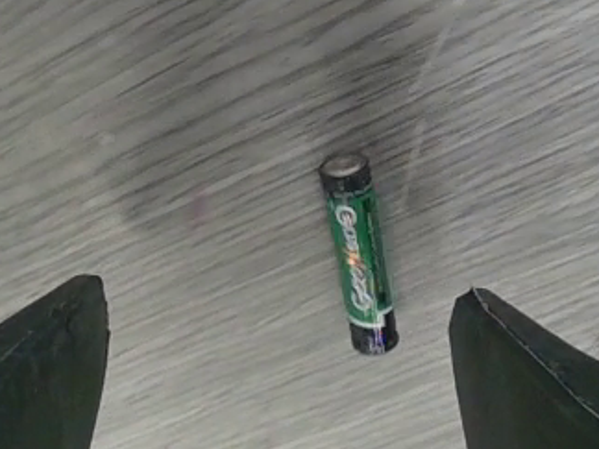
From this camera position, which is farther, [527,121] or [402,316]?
[402,316]

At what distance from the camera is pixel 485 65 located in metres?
0.15

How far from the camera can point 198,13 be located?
142 mm

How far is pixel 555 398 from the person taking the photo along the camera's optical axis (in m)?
0.09

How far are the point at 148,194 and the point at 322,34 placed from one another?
0.155 ft

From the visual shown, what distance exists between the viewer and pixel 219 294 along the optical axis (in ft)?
0.56

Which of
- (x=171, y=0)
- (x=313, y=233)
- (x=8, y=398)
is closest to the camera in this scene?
(x=8, y=398)

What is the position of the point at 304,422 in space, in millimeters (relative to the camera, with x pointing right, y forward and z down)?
(1, 188, 46)

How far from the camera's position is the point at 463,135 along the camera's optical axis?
15.3 cm

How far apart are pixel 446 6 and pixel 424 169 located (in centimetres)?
3.2

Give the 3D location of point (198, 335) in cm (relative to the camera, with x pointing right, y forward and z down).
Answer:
(-2.2, 17.6, 2.4)

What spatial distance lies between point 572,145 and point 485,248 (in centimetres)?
2.7

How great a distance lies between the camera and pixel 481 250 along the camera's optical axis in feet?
0.54

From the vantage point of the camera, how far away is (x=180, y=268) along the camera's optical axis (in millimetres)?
168

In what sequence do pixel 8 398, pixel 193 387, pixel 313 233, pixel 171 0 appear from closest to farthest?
1. pixel 8 398
2. pixel 171 0
3. pixel 313 233
4. pixel 193 387

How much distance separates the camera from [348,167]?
6.04 inches

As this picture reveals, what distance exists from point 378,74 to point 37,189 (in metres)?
0.07

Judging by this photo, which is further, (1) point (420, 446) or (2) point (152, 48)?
(1) point (420, 446)

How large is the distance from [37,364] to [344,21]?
0.256ft

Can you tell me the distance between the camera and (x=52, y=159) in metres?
0.16

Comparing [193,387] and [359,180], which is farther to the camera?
[193,387]

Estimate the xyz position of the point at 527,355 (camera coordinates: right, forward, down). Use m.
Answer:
(0.030, 0.107, 0.017)

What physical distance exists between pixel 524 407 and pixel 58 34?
0.10 metres
